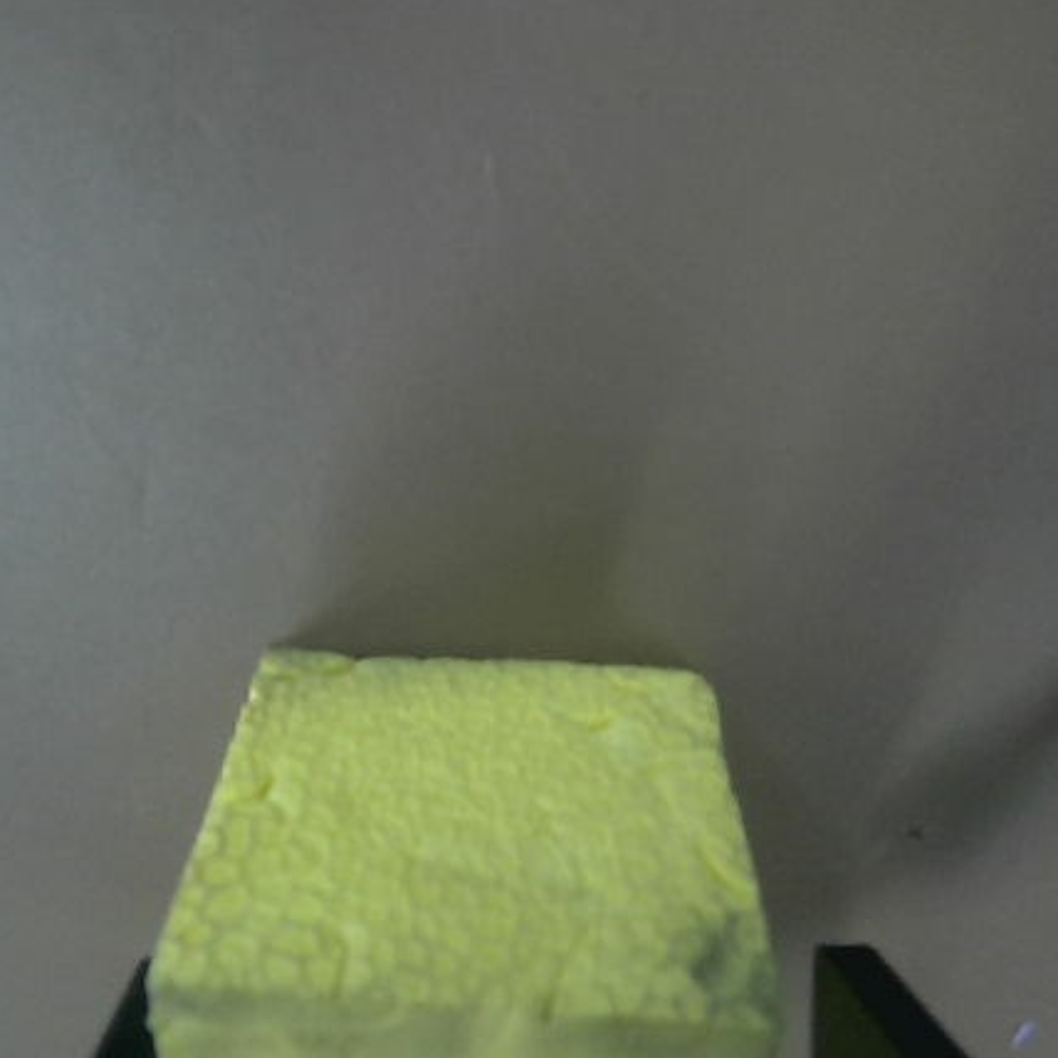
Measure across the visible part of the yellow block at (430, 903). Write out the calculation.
Actual size ≈ 5.9 cm
Opposite edges: (174, 903), (762, 903)
Size in the image = 762 - 174 = 588 px
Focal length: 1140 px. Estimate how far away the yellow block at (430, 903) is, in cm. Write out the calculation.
Distance = focal length * actual size / size in the image = 1140 * 5.9 / 588 = 11.4 cm
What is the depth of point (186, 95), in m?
0.12
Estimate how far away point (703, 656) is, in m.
0.15
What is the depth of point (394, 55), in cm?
11.9
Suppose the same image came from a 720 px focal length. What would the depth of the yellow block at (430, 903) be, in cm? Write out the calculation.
Distance = focal length * actual size / size in the image = 720 * 5.9 / 588 = 7.2 cm
